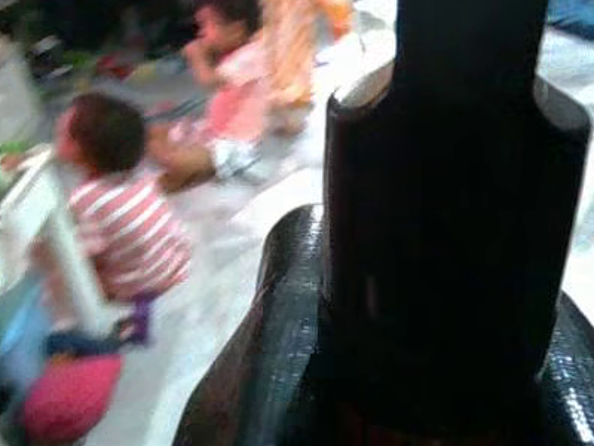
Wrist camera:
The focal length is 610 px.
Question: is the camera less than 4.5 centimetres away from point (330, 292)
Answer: no

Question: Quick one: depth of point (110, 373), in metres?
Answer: I'd estimate 1.098 metres.

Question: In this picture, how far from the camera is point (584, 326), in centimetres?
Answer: Close to 6.5 centimetres.

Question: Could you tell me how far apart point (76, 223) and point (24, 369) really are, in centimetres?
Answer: Estimated: 26.4 centimetres.

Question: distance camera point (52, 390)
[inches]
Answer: It's 40.8 inches away.

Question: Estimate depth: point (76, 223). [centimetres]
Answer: It's roughly 114.6 centimetres from the lens.

